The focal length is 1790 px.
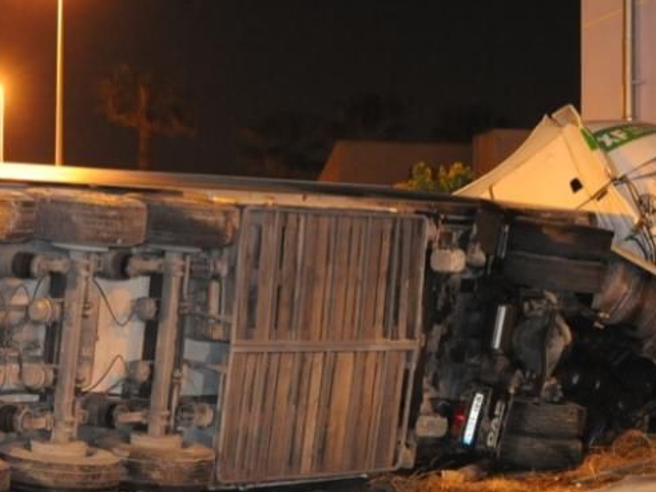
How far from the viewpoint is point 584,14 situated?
2541 cm

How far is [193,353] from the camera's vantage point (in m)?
13.9

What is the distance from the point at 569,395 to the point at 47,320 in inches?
215

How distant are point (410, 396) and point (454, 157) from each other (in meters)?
39.4

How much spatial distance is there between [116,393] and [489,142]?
32.2 m

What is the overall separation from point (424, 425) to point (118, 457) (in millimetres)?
3326

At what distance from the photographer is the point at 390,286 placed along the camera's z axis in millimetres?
14410

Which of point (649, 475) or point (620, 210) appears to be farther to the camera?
point (620, 210)

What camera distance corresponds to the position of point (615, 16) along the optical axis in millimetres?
24550

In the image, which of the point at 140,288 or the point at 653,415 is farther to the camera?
the point at 653,415

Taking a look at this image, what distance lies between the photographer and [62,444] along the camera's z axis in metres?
12.8

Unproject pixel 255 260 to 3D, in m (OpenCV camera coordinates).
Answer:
(-0.54, 0.11, 13.46)

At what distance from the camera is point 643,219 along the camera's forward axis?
17041mm

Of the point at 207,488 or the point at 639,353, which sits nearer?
the point at 207,488

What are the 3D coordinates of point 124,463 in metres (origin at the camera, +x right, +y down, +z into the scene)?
(-1.48, 1.58, 13.09)

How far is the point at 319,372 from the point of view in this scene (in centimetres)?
1392

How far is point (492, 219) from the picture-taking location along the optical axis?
15289 millimetres

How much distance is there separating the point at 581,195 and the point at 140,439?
5.84 meters

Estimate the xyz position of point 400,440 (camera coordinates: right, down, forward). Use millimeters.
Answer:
(594, 1601, 14740)

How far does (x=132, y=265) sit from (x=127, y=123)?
1770 inches

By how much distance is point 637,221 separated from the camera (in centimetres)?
1703
